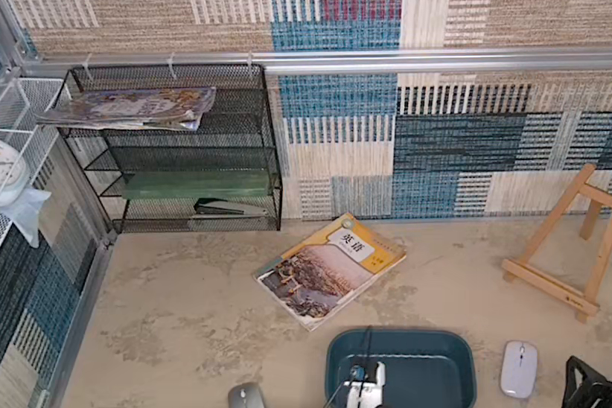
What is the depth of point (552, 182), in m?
1.188
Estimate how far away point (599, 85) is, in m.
1.024
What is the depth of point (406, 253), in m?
1.142
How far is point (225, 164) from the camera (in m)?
1.141
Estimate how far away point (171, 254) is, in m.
1.182
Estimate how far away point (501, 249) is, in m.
1.184
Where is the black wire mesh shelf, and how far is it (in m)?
(221, 175), 1.138 m
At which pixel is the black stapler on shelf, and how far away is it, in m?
(205, 206), 1.108 m
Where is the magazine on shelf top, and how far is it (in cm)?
(177, 108), 88.7 cm
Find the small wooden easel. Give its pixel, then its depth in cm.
(537, 280), 106.5 cm
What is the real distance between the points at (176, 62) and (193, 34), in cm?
5.4
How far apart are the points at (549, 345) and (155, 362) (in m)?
0.717
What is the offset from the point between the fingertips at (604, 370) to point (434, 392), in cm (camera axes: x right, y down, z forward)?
-16.5, 8.5, 28.5
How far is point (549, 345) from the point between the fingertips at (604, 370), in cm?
34.8
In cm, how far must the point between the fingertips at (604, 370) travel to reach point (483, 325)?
36.9
